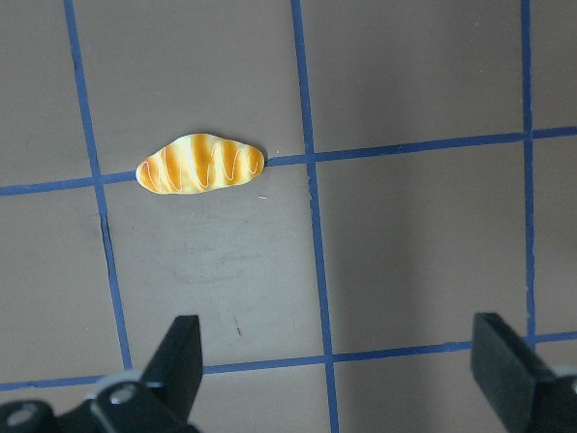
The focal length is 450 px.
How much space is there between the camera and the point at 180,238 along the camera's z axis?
52.5 centimetres

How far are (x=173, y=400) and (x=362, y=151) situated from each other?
41.7cm

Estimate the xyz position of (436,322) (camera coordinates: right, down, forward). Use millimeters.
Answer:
(174, 125, 530)

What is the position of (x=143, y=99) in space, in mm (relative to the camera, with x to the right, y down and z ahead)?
(-158, -128, 499)

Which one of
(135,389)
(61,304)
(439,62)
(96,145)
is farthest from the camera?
(61,304)

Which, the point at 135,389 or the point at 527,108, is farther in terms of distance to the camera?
the point at 527,108

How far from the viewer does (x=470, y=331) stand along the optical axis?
530mm

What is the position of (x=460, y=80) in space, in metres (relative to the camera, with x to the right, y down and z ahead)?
(0.186, -0.146, 0.482)

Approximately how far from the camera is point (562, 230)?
0.505m

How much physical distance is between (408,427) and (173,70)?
1.646 ft

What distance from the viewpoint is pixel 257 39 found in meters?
0.483

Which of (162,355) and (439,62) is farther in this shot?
(439,62)

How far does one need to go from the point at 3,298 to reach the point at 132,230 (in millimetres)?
179

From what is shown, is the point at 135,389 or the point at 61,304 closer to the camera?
the point at 135,389

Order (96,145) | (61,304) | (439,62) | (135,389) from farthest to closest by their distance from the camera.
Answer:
(61,304) > (96,145) > (439,62) > (135,389)

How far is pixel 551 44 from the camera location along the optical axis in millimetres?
471

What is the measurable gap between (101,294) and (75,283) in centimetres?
3.3

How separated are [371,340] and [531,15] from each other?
1.311 ft

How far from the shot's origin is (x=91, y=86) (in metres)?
0.499

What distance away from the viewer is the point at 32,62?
0.497 m

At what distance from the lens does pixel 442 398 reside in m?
0.546

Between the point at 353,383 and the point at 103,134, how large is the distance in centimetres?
41.0

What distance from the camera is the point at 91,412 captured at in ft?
0.315
